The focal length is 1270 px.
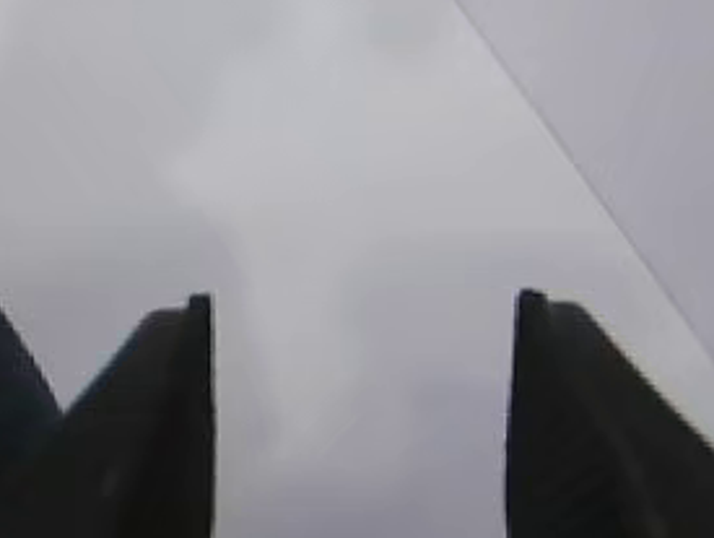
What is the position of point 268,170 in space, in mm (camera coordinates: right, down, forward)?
(-29, -33, 423)

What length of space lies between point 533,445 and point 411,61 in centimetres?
37.9

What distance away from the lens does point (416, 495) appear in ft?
1.268

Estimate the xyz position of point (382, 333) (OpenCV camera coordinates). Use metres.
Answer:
(0.008, 0.020, 0.409)

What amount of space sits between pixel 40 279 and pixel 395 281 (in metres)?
0.116

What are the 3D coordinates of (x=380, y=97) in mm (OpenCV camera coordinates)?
(9, -62, 461)

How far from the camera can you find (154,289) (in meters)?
0.384

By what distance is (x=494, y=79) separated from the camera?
491 mm

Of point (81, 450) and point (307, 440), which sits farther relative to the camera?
point (307, 440)

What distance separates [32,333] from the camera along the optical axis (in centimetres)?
36.0

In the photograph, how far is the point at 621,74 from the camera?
45.3 cm

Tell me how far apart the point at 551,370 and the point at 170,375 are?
30mm

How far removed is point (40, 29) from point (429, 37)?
15.2 cm

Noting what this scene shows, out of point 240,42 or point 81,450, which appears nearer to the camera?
point 81,450

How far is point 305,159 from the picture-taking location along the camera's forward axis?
43.2 cm

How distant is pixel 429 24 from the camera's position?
491 millimetres

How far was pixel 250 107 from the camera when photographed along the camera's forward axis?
43.3 cm

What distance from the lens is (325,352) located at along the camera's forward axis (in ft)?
1.304

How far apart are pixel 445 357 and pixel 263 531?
0.286 ft

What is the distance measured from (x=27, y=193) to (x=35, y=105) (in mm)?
34
